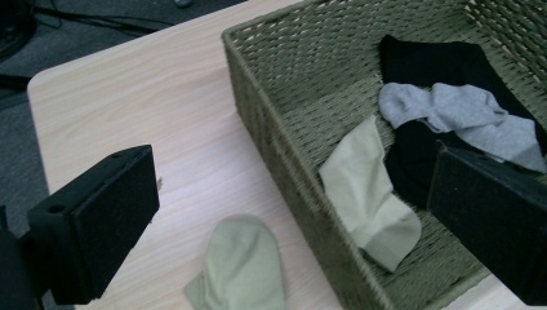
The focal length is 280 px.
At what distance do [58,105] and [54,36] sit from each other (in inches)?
47.55

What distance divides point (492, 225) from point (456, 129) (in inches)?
11.66

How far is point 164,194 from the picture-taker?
1.016ft

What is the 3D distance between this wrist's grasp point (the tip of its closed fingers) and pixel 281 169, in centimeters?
15.2

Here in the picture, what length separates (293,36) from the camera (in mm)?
294

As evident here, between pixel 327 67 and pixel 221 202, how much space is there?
221 mm

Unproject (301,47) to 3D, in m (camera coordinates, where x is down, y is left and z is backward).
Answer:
(-0.121, -0.031, -0.313)

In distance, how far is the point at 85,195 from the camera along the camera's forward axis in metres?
0.062

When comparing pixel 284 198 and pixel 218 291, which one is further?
pixel 284 198

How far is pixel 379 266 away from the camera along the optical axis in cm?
28.0

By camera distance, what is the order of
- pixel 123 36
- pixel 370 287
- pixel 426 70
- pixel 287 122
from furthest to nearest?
pixel 123 36 > pixel 426 70 > pixel 287 122 > pixel 370 287

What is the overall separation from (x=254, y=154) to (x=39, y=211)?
275mm

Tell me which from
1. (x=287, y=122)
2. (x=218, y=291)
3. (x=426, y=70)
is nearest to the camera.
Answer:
(x=218, y=291)

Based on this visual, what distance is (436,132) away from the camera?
1.043 ft

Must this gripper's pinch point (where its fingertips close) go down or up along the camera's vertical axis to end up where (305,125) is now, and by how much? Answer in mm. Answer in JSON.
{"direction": "up", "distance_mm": 37}

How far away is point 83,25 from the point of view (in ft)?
4.118

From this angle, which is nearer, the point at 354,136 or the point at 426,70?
the point at 354,136

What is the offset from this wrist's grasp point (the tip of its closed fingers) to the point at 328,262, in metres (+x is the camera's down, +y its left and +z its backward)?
(0.094, -0.039, -0.138)

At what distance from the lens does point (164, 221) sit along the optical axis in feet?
0.979

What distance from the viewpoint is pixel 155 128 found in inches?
13.41

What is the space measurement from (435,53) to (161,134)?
0.375m

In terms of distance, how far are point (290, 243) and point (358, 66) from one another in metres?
0.247

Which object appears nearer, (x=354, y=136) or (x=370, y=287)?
(x=370, y=287)

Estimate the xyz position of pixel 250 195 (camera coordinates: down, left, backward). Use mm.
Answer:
(45, 25, -311)

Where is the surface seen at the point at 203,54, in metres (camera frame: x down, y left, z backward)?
(-0.139, 0.098, -0.387)

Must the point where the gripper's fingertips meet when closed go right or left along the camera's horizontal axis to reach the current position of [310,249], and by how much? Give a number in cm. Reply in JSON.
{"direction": "right", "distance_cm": 2.8}

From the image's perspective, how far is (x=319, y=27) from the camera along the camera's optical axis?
11.81 inches
